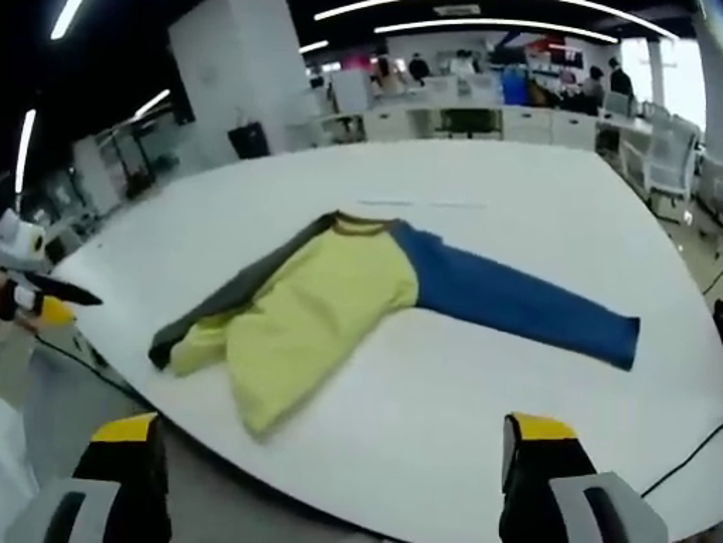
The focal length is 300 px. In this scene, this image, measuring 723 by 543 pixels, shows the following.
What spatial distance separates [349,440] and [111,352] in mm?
474

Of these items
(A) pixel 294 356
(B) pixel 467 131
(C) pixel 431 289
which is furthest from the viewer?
(B) pixel 467 131

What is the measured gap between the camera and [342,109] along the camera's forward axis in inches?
95.51

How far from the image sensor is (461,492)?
18.8 centimetres

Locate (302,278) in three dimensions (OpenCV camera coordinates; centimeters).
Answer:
(-9.1, 1.1, 46.2)

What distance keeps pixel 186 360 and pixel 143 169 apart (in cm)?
589.6

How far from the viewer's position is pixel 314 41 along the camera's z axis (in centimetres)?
466.1

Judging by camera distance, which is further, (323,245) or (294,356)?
(323,245)

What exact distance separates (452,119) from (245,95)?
2.224 meters

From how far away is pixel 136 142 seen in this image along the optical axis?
13.127 ft

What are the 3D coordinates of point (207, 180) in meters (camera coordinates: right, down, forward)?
(-0.779, -0.479, 1.353)

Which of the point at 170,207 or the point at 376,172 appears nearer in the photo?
the point at 376,172

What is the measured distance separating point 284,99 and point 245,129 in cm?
64.0

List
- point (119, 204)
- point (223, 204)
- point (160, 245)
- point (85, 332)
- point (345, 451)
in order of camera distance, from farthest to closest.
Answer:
point (119, 204) → point (223, 204) → point (160, 245) → point (85, 332) → point (345, 451)

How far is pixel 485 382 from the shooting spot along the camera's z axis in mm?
271

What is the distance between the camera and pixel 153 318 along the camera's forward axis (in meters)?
0.459

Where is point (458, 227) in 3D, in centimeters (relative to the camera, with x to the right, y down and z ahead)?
(17.4, -7.9, 51.6)

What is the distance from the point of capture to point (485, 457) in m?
0.209

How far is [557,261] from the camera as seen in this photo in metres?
0.395

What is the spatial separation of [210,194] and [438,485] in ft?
3.950

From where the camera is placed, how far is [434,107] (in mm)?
2151

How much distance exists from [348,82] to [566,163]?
2.107 metres

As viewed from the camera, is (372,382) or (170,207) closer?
(372,382)
